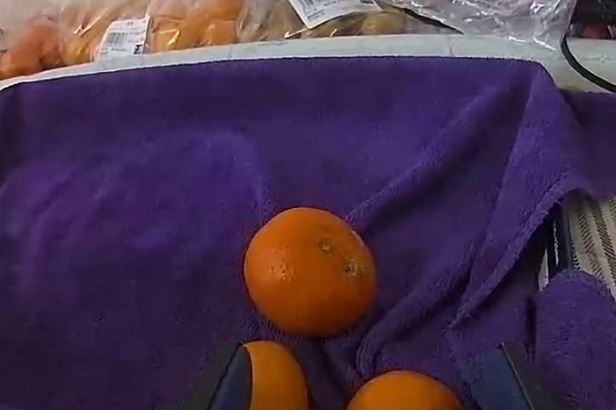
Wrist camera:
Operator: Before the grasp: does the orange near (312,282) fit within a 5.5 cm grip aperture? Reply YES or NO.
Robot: YES.
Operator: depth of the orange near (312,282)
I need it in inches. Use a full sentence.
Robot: The range from the camera to the orange near (312,282) is 6.2 in.
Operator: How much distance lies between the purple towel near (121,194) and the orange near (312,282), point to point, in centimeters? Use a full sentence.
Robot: A string stretched from the purple towel near (121,194) to the orange near (312,282) would measure 14.0 cm.
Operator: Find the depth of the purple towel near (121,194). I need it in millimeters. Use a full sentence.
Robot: The camera is separated from the purple towel near (121,194) by 246 mm.
